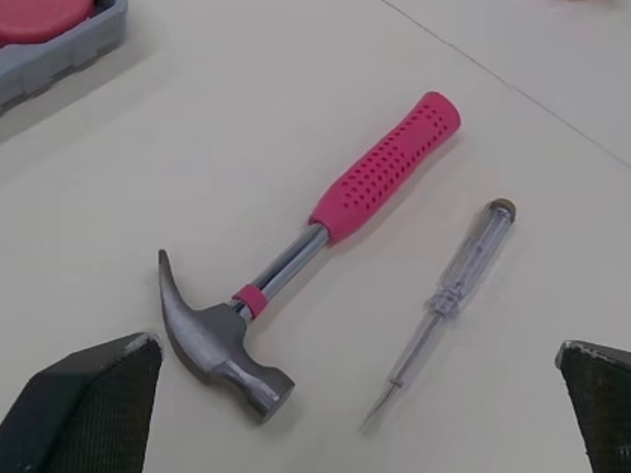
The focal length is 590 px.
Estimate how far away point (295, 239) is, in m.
0.249
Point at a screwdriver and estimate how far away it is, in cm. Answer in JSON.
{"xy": [477, 253], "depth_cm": 25.8}
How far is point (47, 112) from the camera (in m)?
0.254
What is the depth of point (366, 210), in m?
0.251
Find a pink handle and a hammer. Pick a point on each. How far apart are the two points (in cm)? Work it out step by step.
Pink handle: at (364, 189), depth ≈ 25.2 cm
Hammer: at (206, 336), depth ≈ 21.1 cm
Gap in the image plane ≈ 8.6 cm
Depth gap = 25.2 - 21.1 = 4.1 cm
Distance = sqrt(gap in the image plane^2 + depth gap^2) = sqrt(8.6^2 + 4.1^2) = 9.5 cm
